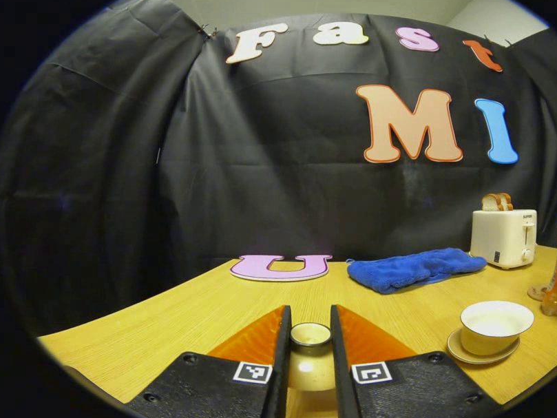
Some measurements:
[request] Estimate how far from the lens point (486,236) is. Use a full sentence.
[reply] Point (486,236) lies at roughly 42.6 cm from the camera.
